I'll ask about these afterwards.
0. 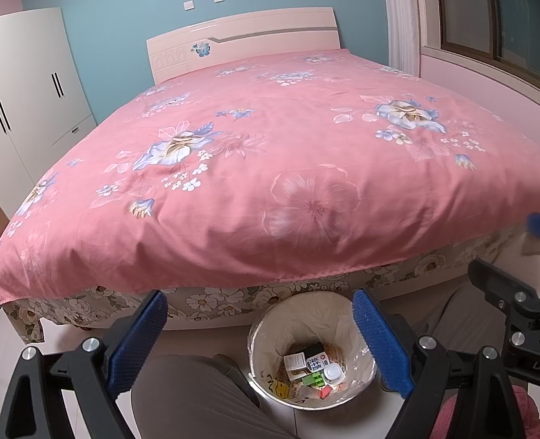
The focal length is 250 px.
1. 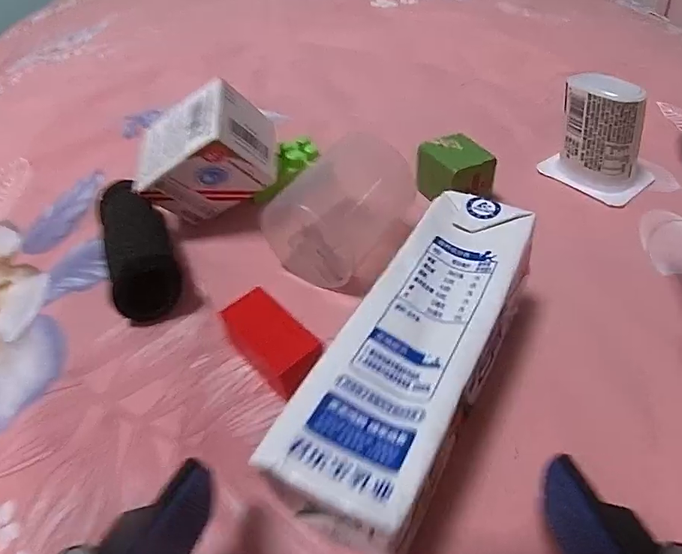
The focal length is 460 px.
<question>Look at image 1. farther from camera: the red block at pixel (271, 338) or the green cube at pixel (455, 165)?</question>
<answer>the green cube</answer>
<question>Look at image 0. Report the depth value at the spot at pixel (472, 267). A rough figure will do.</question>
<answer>approximately 113 mm</answer>
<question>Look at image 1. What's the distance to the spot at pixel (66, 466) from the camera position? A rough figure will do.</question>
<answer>approximately 134 mm</answer>
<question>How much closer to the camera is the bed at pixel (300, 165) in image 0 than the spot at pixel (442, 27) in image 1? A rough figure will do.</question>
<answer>65 mm</answer>
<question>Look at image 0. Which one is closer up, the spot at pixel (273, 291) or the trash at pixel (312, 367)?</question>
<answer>the spot at pixel (273, 291)</answer>
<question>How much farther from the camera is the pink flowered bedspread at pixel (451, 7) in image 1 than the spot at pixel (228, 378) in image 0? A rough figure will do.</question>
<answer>213 mm</answer>
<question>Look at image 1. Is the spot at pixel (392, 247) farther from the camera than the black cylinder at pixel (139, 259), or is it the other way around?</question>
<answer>the spot at pixel (392, 247)</answer>
